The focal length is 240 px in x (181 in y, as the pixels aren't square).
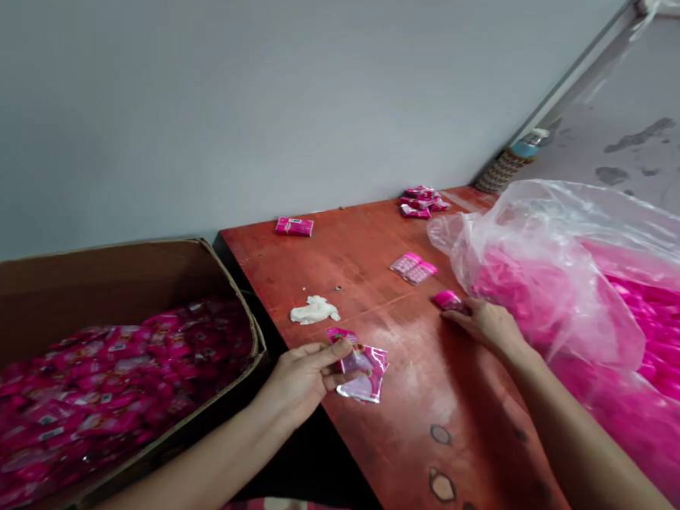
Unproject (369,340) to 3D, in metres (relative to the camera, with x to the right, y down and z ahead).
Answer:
(0.044, 0.167, 0.348)

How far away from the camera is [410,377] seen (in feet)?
1.038

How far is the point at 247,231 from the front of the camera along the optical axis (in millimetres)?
484

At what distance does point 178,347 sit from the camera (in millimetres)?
521

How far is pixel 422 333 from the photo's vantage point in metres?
0.368

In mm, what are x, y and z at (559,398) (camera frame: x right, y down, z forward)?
(230, 199, 232)

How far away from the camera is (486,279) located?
16.97 inches

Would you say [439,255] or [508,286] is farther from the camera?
[439,255]

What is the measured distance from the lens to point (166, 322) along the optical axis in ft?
1.865

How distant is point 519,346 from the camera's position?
0.276 metres

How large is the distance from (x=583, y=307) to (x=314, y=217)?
50.9 centimetres

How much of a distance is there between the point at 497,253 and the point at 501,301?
114 millimetres

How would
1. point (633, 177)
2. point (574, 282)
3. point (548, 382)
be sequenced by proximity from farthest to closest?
1. point (633, 177)
2. point (574, 282)
3. point (548, 382)

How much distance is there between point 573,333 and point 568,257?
145mm

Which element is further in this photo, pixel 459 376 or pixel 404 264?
pixel 404 264

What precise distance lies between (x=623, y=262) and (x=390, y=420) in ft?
1.760

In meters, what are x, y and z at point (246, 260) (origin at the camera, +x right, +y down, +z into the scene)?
(-0.164, 0.014, 0.433)

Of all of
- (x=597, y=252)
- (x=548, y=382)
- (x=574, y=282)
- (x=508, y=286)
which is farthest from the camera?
(x=597, y=252)

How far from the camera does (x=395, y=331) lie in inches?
14.34

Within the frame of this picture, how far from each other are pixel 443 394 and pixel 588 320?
0.244m

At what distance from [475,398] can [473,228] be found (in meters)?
0.353

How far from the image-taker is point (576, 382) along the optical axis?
0.318 meters
